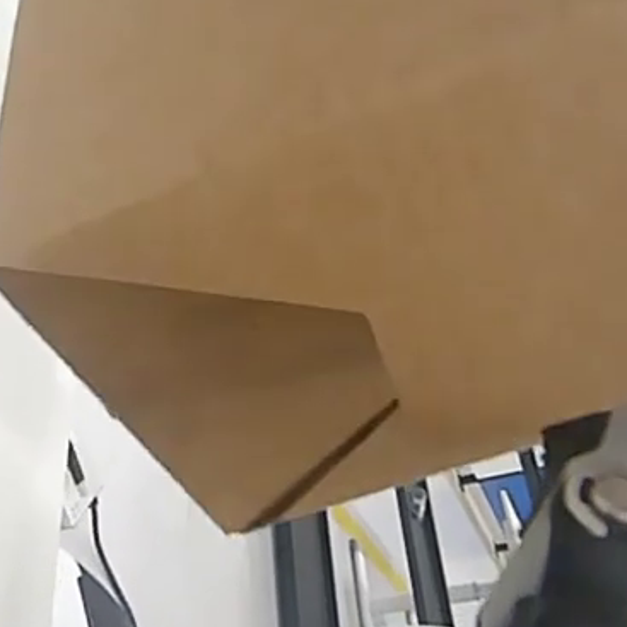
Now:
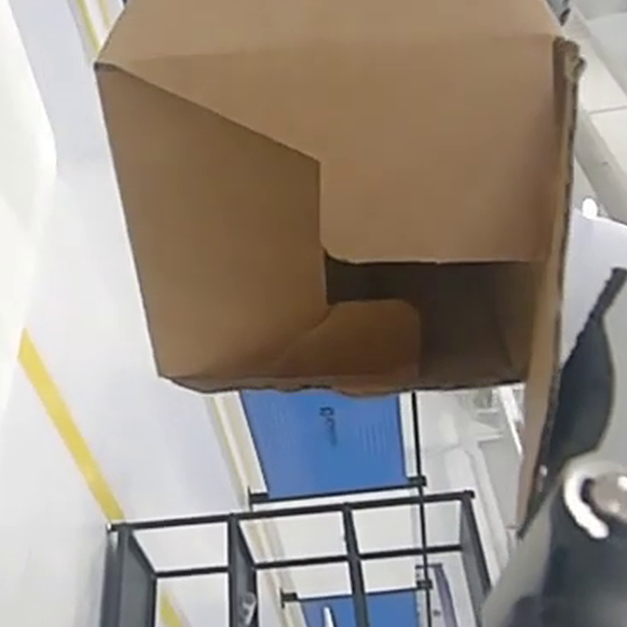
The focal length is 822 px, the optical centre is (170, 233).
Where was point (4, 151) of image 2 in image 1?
hidden
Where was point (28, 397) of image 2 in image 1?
hidden
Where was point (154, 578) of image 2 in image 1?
hidden
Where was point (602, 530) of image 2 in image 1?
on the gripper
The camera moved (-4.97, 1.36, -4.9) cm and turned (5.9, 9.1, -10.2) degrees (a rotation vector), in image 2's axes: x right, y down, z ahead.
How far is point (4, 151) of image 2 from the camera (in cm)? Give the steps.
In image 1: hidden, so can't triangulate
Depth ~ 57.4 cm
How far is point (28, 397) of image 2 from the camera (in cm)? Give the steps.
In image 1: hidden, so can't triangulate
Depth ~ 213.7 cm
